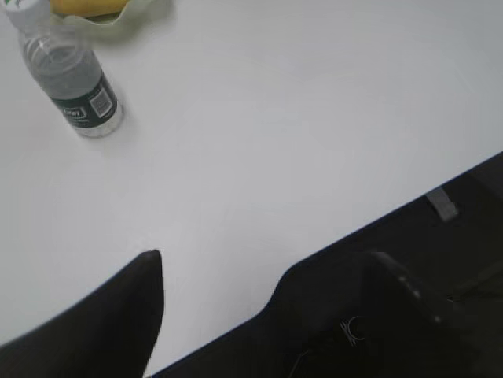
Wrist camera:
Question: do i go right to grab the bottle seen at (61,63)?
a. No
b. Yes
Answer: a

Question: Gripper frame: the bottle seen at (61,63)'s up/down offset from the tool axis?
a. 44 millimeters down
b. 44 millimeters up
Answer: b

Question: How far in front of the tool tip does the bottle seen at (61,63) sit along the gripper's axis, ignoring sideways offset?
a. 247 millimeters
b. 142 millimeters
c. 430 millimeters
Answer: a

